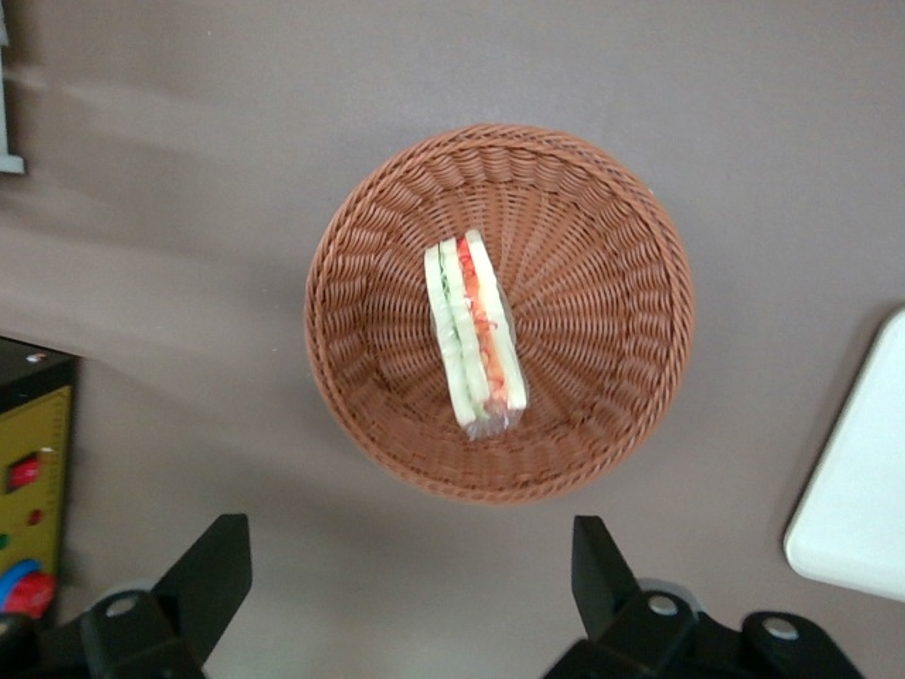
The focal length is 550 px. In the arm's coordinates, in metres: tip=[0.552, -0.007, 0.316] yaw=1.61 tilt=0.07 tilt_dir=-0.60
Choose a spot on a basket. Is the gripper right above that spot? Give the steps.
Basket: pixel (586, 251)
Going straight down, the gripper lands at: (449, 355)
Error right in the picture ≈ 0.107 m
Error up in the picture ≈ 0.065 m
Picture right, in the arm's axes = (cos(yaw), sin(yaw)) = (cos(1.61), sin(1.61)) = (-0.039, 0.999)
Picture up, in the arm's axes = (-sin(yaw), cos(yaw)) = (-0.999, -0.039)
Move = error right × picture right + error up × picture up = 0.107 × (-0.039, 0.999) + 0.065 × (-0.999, -0.039) = (-0.069, 0.104) m
Goal = tip + move = (0.552, -0.007) + (-0.069, 0.104) = (0.483, 0.097) m
Distance to move = √((-0.069)² + 0.104²) = 0.125 m
Lined up (within 0.02 m)? 0.125 ≥ 0.02, so no
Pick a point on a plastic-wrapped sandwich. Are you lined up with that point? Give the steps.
Plastic-wrapped sandwich: pixel (475, 335)
Going straight down, the gripper lands at: (449, 355)
Error right in the picture ≈ 0.018 m
Error up in the picture ≈ 0.012 m
Picture right, in the arm's axes = (cos(yaw), sin(yaw)) = (cos(1.61), sin(1.61)) = (-0.039, 0.999)
Picture up, in the arm's axes = (-sin(yaw), cos(yaw)) = (-0.999, -0.039)
Move = error right × picture right + error up × picture up = 0.018 × (-0.039, 0.999) + 0.012 × (-0.999, -0.039) = (-0.013, 0.018) m
Goal = tip + move = (0.552, -0.007) + (-0.013, 0.018) = (0.539, 0.011) m
Distance to move = √((-0.013)² + 0.018²) = 0.022 m
Lined up (within 0.02 m)? 0.022 ≥ 0.02, so no
